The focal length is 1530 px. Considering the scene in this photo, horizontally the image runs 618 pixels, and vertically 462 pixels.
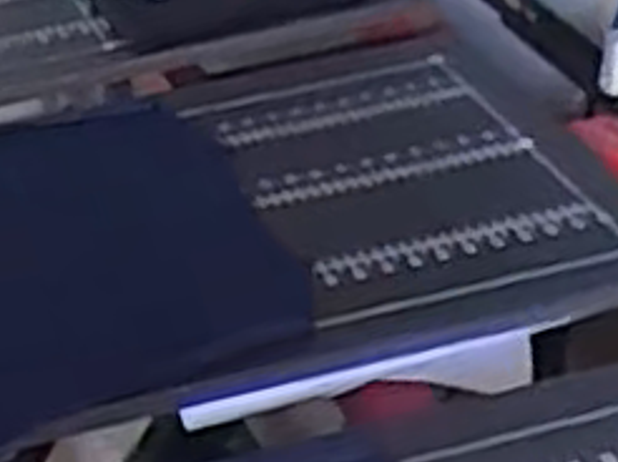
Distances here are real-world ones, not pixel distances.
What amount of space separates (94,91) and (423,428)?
53.0 cm

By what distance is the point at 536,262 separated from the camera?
1.037 meters

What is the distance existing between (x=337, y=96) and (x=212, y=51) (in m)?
0.149

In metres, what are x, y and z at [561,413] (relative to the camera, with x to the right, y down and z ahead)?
(0.143, 0.104, 0.900)

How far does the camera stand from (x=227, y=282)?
1024 millimetres

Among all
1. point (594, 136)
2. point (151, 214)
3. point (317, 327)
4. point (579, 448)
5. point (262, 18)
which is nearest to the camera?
point (579, 448)

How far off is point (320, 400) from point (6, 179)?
11.98 inches

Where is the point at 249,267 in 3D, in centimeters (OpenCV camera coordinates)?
(-4.0, 2.4, 102.8)

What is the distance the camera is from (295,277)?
1015 mm

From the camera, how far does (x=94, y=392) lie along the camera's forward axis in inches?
35.72

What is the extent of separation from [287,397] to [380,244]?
0.142 m

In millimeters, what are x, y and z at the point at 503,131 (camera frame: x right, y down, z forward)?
(144, -74, 1159)

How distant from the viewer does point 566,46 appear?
4.284 feet

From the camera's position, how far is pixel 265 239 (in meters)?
1.046

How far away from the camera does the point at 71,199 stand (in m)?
1.131

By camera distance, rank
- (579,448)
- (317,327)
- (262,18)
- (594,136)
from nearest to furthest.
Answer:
(579,448) → (317,327) → (594,136) → (262,18)

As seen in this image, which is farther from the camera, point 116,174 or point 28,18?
point 28,18

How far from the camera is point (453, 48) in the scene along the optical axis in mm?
1319

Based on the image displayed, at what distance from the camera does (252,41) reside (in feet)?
4.273

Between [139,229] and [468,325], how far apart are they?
0.252 metres

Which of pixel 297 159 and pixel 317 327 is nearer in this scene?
pixel 317 327

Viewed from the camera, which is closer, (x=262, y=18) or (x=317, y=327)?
(x=317, y=327)

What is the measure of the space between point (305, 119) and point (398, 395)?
0.839 feet
